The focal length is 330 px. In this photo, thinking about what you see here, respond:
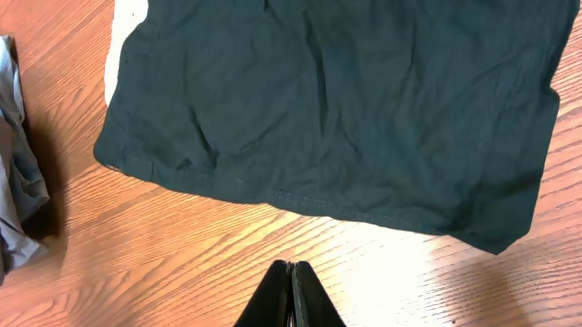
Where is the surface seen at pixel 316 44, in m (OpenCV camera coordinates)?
(0.027, -0.127, 0.344)

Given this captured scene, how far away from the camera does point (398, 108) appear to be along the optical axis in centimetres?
31.5

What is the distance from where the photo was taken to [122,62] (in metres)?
0.427

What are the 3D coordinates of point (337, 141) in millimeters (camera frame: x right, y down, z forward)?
(49, -23, 339)

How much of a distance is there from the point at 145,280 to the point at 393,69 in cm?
41.5

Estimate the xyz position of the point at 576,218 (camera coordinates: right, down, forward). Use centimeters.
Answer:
(23.4, 4.5, 26.5)

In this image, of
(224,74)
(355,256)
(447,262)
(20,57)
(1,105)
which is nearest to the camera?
(447,262)

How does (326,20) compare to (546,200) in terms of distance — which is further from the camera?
(326,20)

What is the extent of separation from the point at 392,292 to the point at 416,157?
0.446ft

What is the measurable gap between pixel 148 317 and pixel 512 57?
1.708ft

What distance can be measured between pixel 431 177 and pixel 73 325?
569 mm

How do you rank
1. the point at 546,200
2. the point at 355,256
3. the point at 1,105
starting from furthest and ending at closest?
the point at 1,105
the point at 355,256
the point at 546,200

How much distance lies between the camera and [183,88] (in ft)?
1.298

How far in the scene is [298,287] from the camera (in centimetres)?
7.6

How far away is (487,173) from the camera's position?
0.286 m

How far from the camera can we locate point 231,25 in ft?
1.235

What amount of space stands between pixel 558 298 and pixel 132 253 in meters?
0.484

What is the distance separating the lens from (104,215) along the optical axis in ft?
1.558

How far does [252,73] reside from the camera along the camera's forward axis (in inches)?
14.59

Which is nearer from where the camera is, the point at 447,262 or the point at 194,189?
the point at 447,262

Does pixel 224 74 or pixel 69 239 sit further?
pixel 69 239

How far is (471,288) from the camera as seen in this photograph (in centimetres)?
29.6

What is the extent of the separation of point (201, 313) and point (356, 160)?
10.90 inches
